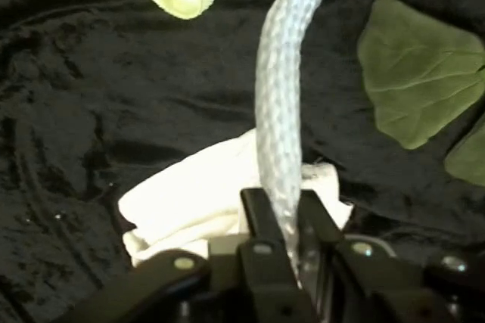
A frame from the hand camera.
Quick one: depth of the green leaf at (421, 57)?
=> 38.2 cm
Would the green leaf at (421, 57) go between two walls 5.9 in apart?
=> Yep
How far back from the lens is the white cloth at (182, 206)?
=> 47.5 cm
